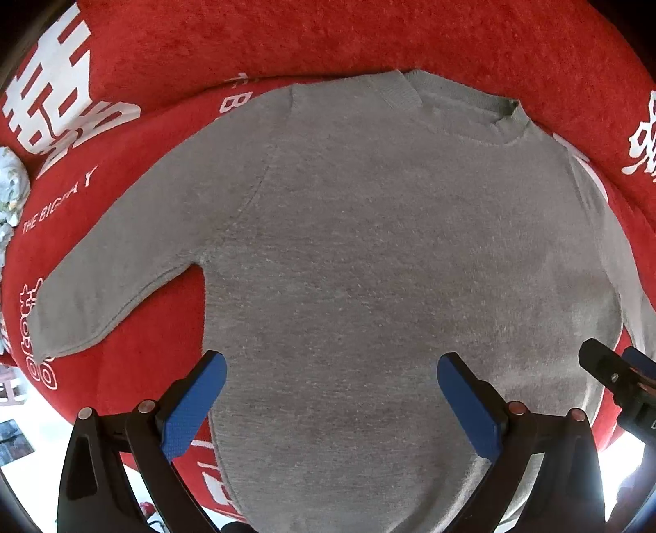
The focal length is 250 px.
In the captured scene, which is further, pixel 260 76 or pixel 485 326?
pixel 260 76

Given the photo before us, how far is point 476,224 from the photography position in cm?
16.9

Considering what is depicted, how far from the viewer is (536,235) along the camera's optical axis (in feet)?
0.541

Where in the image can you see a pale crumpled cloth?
(10, 185)

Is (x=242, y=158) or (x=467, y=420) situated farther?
(x=242, y=158)

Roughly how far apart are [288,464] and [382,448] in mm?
66

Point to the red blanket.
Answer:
[286,45]

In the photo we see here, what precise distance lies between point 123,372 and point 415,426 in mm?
248

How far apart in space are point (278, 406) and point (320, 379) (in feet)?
0.112

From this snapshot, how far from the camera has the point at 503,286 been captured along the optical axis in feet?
0.518

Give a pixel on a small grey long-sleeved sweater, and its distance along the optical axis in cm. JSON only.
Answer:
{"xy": [369, 253], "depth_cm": 16.7}

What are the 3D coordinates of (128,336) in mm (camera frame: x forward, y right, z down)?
(168, -179, 52)

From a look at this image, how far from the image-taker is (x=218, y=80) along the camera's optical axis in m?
0.213

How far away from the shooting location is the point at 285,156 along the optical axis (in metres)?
0.182

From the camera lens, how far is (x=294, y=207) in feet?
0.569

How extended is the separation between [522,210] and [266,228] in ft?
0.703

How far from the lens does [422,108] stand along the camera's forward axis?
0.622ft

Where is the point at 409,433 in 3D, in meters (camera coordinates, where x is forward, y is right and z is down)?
(0.139, 0.053, 0.103)

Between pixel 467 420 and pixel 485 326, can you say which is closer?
pixel 467 420

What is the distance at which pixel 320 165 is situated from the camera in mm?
179
